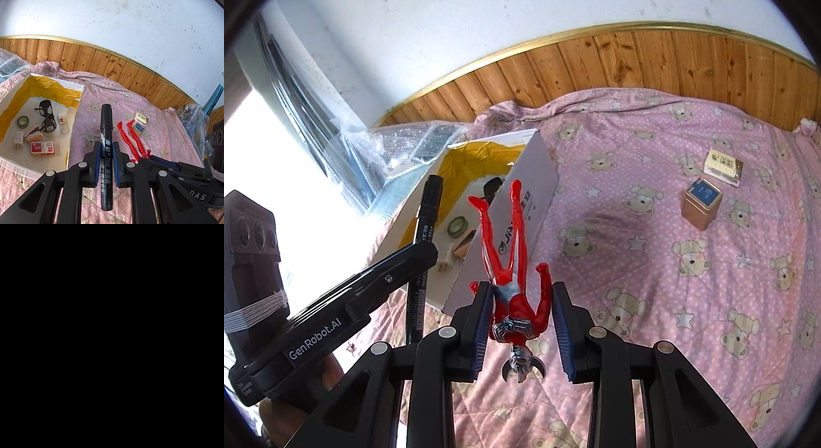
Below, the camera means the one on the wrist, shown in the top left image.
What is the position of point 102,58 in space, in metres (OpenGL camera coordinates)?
(-0.048, 0.300, -0.544)

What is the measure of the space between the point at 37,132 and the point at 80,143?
0.142 m

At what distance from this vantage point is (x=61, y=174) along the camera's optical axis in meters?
0.067

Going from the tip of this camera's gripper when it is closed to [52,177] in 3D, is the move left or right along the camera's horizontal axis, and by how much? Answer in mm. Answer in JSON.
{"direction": "left", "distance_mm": 36}

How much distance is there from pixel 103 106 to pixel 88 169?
0.292ft

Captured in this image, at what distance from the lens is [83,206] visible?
0.595ft

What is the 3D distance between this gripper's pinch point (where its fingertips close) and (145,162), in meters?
0.062

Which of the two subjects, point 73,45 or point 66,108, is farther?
point 73,45

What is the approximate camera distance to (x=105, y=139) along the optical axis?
0.117 metres

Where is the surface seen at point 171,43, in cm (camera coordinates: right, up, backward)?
(36.9, 42.0, -46.9)

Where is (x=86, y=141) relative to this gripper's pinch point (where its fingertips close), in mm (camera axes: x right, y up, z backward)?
(-80, -59, -211)

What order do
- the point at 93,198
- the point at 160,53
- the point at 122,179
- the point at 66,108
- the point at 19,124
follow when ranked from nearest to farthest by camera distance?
the point at 122,179 → the point at 93,198 → the point at 19,124 → the point at 66,108 → the point at 160,53

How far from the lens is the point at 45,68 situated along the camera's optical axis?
47.2 cm

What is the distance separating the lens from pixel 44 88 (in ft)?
1.100

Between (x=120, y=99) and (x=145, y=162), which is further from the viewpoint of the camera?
(x=120, y=99)

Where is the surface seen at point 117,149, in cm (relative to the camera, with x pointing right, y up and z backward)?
(0.6, -3.8, -10.3)

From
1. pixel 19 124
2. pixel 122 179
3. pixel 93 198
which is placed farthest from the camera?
pixel 19 124

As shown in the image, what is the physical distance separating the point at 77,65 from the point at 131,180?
0.628 meters

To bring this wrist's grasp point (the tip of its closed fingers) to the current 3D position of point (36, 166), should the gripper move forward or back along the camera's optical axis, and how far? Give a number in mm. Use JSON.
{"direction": "forward", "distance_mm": 76}

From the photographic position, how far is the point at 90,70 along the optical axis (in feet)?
1.912

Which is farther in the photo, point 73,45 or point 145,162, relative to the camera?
point 73,45

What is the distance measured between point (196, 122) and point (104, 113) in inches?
39.80

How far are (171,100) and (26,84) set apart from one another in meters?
0.905

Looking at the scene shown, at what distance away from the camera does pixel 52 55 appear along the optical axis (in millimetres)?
493

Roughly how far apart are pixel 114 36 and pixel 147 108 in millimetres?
499

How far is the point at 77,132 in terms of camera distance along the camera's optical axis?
0.350 metres

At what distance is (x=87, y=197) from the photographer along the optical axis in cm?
20.5
